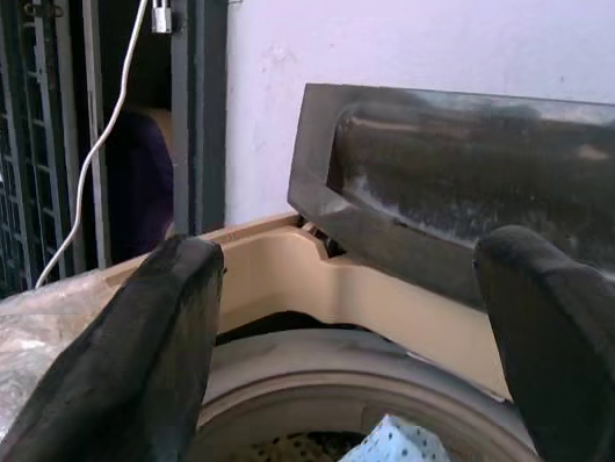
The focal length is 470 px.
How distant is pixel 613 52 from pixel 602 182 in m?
0.199

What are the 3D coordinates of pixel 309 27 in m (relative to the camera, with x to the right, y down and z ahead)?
(0.003, -0.286, 0.656)

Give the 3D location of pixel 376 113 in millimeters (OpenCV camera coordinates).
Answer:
(65, -110, 437)

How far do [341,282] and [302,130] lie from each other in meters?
0.166

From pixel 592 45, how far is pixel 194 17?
22.87 inches

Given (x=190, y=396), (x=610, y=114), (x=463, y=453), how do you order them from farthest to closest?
(x=463, y=453) > (x=610, y=114) > (x=190, y=396)

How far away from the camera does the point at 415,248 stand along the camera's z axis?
1.328 ft

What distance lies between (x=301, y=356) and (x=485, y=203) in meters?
0.223

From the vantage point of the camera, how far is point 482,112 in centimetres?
37.1

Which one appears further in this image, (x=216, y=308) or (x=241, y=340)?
(x=241, y=340)

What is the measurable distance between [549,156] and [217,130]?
585mm

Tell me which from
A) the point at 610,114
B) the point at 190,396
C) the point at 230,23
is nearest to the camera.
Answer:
the point at 190,396

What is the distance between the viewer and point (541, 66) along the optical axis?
47.0 cm

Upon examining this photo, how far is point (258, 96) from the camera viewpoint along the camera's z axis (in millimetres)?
741

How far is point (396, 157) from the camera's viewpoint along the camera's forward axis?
0.425m

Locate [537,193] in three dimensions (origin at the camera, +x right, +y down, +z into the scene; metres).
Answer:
(0.168, -0.028, 0.339)

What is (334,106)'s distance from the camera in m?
0.472

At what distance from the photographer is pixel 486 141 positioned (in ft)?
1.204

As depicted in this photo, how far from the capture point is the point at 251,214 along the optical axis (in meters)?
0.784

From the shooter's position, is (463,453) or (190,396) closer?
(190,396)

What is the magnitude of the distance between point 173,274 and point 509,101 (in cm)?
35.1

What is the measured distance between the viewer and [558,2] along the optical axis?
0.451 metres

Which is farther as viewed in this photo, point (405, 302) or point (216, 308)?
point (405, 302)
